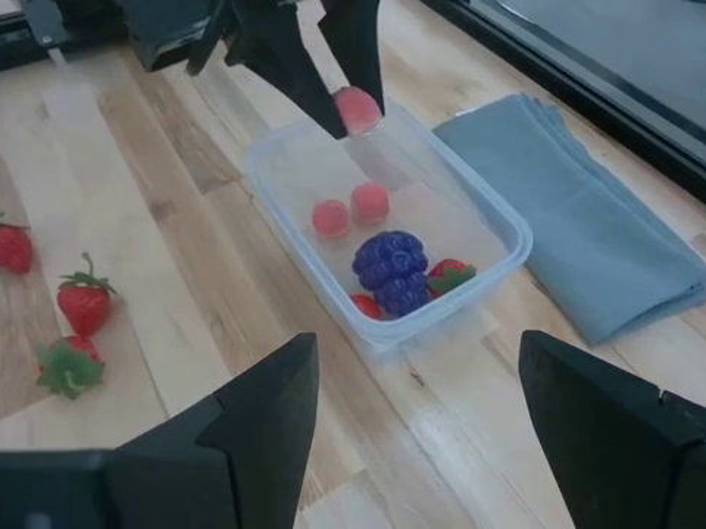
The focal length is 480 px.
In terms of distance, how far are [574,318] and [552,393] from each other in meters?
0.27

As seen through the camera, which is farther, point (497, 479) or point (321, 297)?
point (321, 297)

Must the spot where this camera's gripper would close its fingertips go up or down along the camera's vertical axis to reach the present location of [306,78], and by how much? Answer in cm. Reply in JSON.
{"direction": "up", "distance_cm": 12.1}

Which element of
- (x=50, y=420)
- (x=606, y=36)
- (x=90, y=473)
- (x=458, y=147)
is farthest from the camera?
(x=606, y=36)

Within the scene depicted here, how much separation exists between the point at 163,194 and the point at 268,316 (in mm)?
157

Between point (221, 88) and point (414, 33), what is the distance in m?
0.23

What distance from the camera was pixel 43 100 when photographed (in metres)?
0.50

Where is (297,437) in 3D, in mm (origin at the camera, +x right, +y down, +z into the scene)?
(-10, 31, 86)

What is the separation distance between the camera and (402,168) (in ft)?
1.41

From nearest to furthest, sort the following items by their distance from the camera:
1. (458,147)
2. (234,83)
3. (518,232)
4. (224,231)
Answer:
1. (518,232)
2. (224,231)
3. (458,147)
4. (234,83)

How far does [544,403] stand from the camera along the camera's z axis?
9.0 centimetres

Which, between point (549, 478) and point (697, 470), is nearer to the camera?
point (697, 470)

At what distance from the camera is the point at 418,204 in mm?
401

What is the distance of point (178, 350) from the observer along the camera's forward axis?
330mm

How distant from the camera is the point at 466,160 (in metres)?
0.41

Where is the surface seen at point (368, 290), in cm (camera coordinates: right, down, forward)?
(1.1, 1.8, 32.4)

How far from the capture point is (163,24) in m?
0.22

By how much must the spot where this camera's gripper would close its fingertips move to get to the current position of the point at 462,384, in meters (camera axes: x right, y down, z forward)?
(0.056, 0.059, 0.201)

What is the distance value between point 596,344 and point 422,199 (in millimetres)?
177

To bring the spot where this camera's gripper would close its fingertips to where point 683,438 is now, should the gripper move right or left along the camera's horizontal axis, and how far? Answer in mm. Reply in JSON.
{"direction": "right", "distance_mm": 25}

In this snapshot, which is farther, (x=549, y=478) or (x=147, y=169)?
(x=147, y=169)

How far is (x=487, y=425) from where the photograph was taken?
0.960 feet

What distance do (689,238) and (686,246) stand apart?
0.04m

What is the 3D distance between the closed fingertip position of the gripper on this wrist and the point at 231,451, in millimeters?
58

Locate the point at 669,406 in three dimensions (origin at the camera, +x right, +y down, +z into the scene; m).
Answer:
(0.046, 0.021, 0.066)

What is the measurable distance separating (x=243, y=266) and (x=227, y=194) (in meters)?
0.08

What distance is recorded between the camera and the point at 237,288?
1.175 feet
